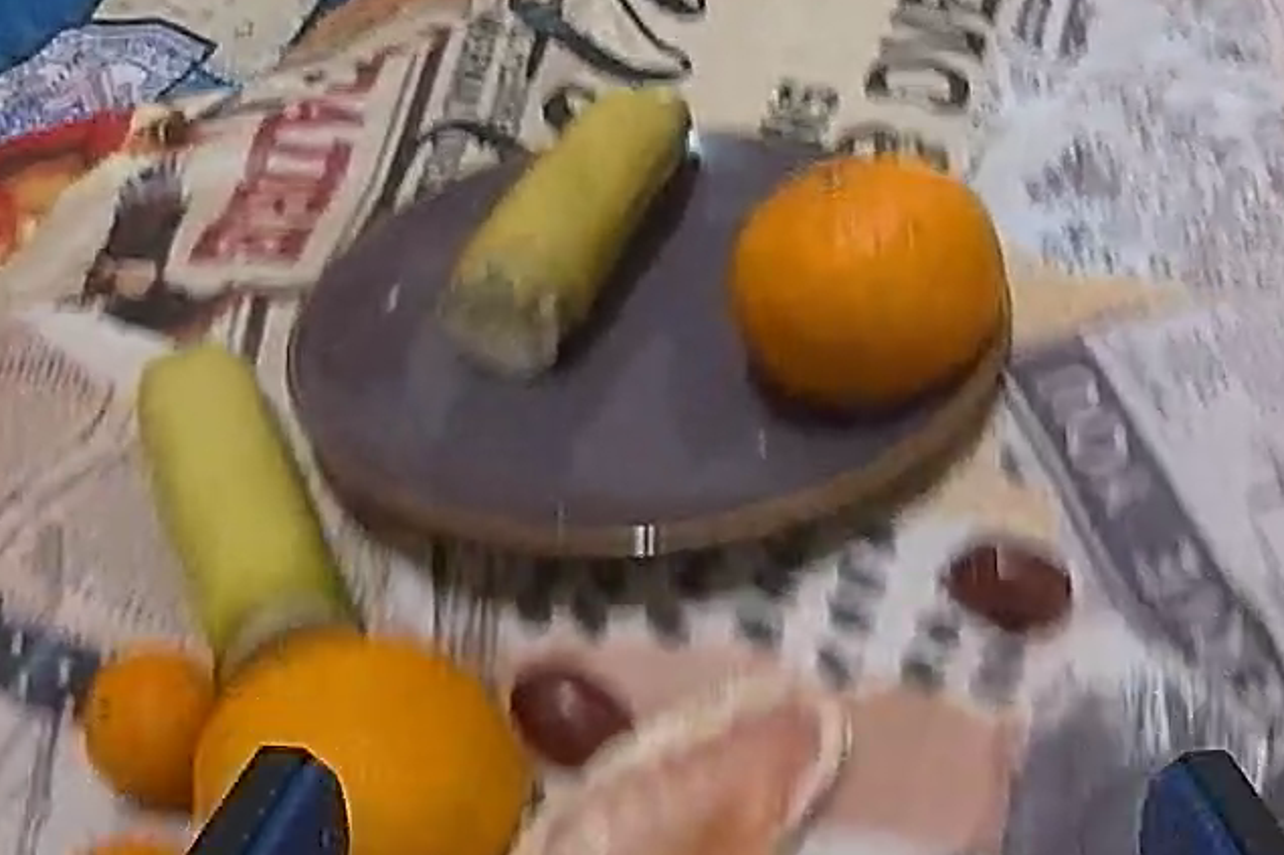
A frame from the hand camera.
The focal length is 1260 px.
Query: Would the orange at x=870, y=281 have to shift left in the image to move horizontally toward the corn cob at x=567, y=261?
Result: yes
Query: Placing cropped thumbnails of the corn cob at x=567, y=261 and the orange at x=870, y=281 side by side in their original left-to-right order, which would be at the left end, the orange at x=870, y=281 or the corn cob at x=567, y=261?
Result: the corn cob
